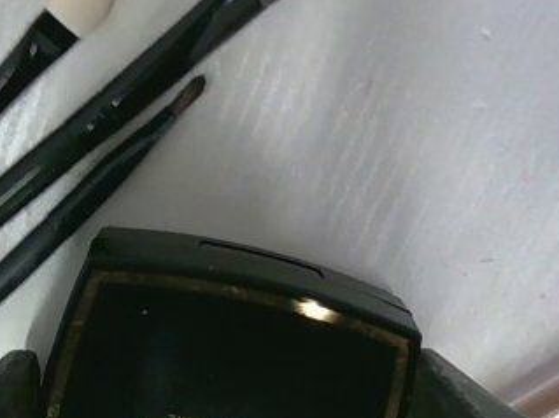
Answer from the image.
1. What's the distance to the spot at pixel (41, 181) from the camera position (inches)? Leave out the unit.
5.4
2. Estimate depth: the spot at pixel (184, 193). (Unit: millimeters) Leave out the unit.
142
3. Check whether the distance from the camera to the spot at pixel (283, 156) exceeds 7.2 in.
No.
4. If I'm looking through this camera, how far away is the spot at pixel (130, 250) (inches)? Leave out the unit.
5.1
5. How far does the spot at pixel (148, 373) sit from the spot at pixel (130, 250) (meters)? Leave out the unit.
0.022
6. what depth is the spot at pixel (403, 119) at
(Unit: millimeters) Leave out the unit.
143
